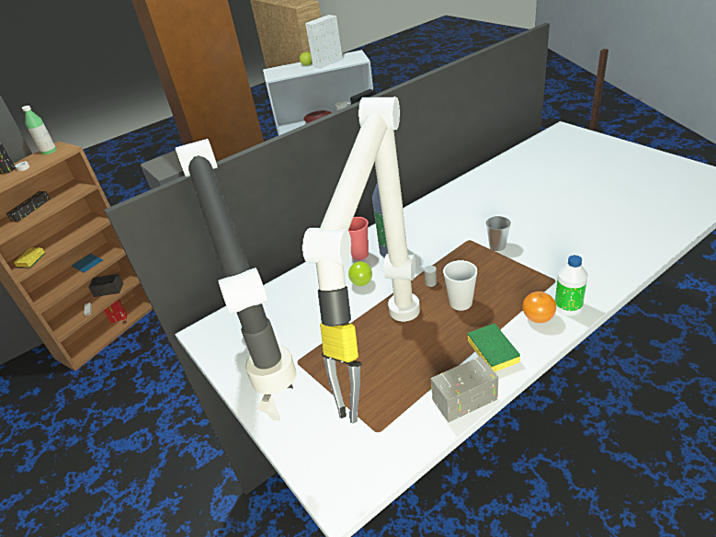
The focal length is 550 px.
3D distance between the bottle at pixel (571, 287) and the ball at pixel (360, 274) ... 0.5 m
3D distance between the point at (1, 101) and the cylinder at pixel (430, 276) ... 2.1 m
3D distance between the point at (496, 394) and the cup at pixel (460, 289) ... 0.3 m
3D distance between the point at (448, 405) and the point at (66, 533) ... 1.7 m
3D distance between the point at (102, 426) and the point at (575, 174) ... 2.2 m
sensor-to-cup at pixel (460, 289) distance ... 1.3 m
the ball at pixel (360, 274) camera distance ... 1.4 m
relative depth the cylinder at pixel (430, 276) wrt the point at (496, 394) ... 0.3 m
